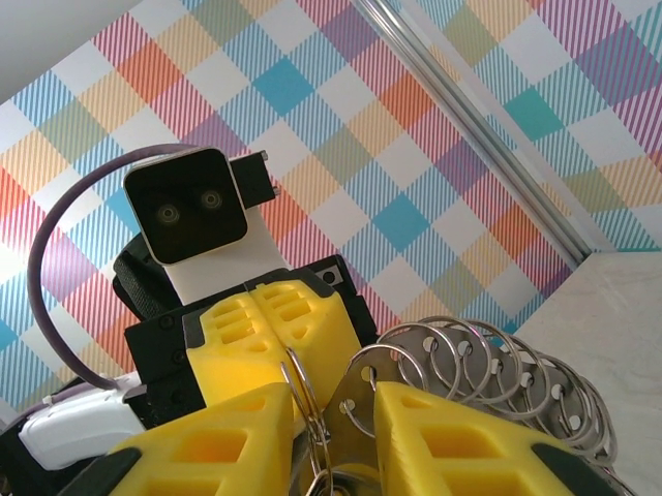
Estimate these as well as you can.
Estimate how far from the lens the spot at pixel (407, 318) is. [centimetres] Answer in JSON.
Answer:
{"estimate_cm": 80.2}
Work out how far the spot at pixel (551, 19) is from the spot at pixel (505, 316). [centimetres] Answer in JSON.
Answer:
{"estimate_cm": 53.9}
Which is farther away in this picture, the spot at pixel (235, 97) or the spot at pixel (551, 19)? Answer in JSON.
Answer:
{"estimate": "spot at pixel (235, 97)"}
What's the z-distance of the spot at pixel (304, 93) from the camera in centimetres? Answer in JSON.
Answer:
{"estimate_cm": 78.9}
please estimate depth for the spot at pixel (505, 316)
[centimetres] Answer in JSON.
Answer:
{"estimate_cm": 83.6}
